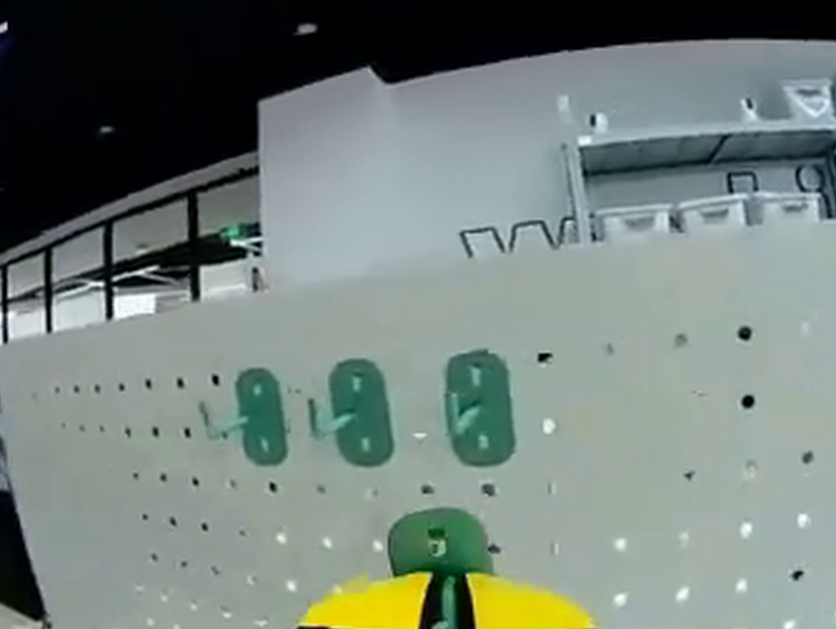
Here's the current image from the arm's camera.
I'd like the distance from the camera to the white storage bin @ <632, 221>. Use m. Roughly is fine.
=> I'd estimate 1.98 meters.
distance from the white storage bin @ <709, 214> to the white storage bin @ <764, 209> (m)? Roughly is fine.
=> It's about 0.27 meters.
